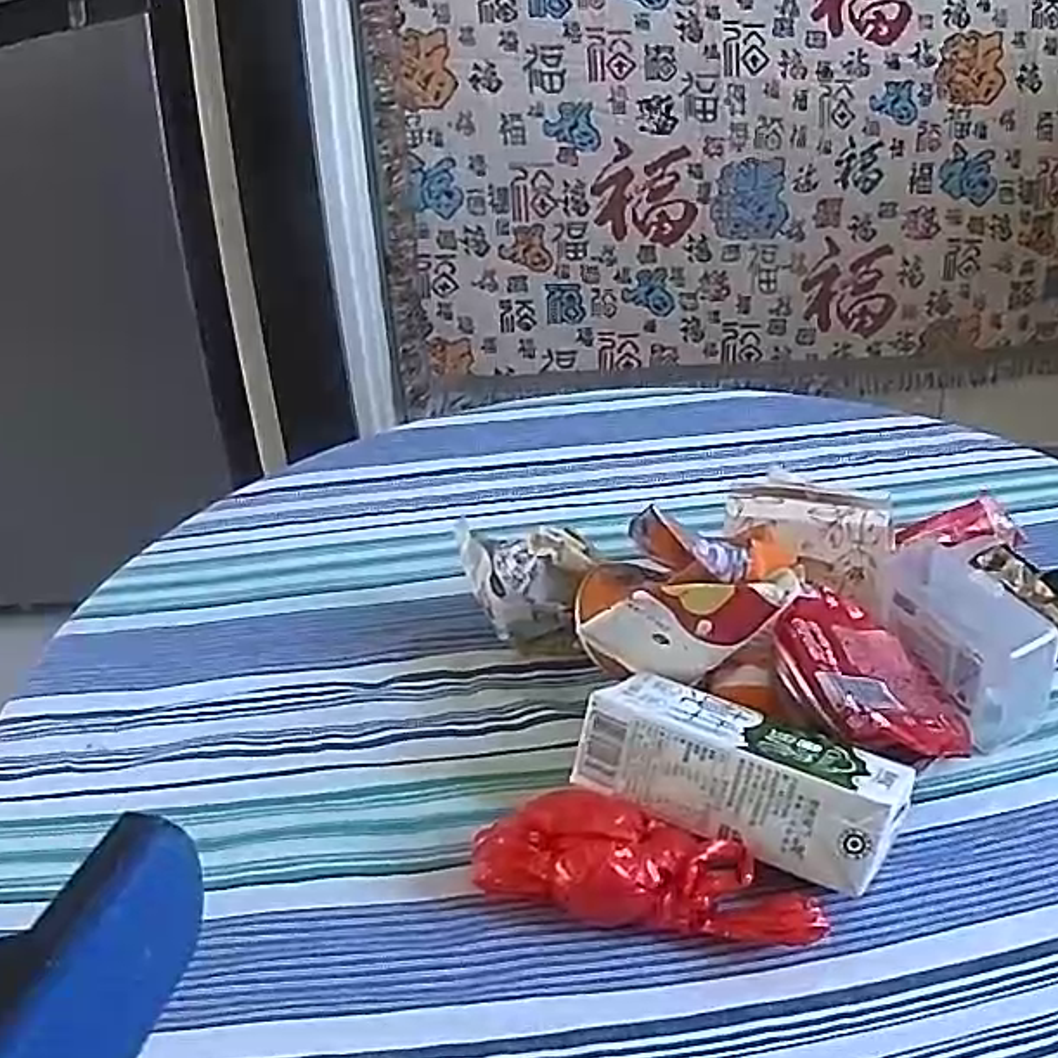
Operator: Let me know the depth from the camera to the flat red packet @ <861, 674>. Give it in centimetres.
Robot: I'd estimate 40.5 centimetres.
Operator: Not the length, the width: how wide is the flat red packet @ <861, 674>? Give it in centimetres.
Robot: It's about 8.4 centimetres across.
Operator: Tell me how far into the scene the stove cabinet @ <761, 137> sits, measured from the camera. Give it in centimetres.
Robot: Looks like 112.0 centimetres.
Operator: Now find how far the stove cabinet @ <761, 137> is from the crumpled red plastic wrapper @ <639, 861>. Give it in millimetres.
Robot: Roughly 938 millimetres.
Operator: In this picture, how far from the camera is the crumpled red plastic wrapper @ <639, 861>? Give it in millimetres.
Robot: 349 millimetres.
